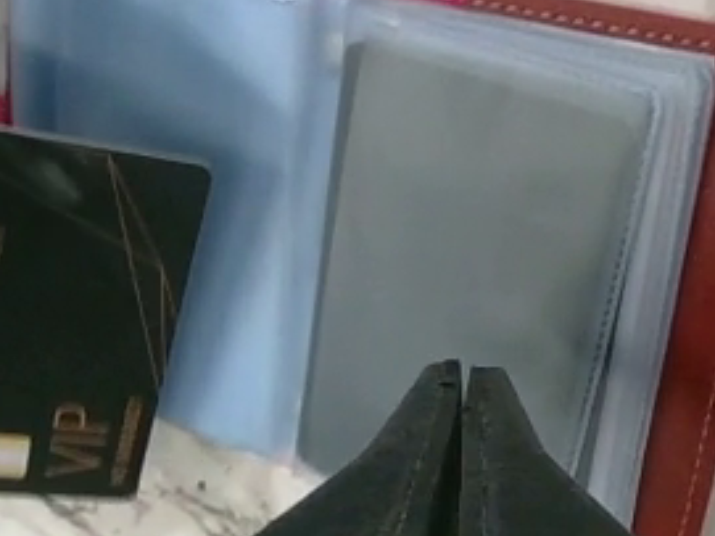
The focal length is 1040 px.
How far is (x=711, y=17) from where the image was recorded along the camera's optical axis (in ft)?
0.51

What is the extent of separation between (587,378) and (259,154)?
0.237ft

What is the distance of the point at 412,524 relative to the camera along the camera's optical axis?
0.09 m

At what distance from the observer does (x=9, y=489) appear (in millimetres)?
216

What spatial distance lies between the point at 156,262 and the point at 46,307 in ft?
0.07

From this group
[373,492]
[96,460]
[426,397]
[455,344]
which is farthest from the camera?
[96,460]

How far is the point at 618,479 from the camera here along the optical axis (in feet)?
0.58

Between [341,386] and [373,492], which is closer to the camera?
[373,492]

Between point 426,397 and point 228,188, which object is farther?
point 228,188

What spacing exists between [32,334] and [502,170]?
9.1 centimetres

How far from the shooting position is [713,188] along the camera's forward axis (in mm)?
162

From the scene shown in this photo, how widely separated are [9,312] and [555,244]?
98mm

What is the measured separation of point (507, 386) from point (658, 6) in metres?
0.07

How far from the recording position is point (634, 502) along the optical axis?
179 mm

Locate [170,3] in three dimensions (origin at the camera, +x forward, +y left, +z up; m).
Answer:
(0.194, 0.033, 0.048)

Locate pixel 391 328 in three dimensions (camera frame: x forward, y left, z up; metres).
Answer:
(0.187, -0.007, -0.011)

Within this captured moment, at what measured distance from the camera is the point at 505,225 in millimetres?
180

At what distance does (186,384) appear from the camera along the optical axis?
0.22m

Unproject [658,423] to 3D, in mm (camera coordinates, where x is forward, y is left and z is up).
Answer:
(173, -52, -27)

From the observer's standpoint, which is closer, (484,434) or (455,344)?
(484,434)

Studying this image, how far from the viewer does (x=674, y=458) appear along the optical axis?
174 mm

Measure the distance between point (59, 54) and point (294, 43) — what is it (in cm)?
5.2

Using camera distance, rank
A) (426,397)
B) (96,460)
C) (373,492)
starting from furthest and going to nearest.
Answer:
(96,460), (426,397), (373,492)
